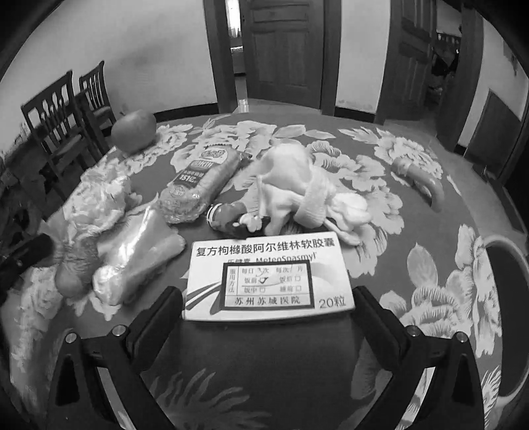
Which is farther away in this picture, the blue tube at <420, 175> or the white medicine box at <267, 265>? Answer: the blue tube
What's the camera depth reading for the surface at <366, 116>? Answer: 52.7 inches
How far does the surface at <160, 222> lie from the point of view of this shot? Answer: 4.8 inches
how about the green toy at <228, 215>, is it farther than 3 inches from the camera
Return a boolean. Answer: true
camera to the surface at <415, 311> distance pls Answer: 4.0 inches
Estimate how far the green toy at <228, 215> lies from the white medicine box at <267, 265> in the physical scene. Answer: 1.6 inches
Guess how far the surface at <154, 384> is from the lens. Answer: 3.2 inches
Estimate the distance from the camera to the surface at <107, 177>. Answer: 5.9 inches
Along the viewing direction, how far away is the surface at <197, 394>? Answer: 3.2 inches
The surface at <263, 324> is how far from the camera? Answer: 4.2 inches
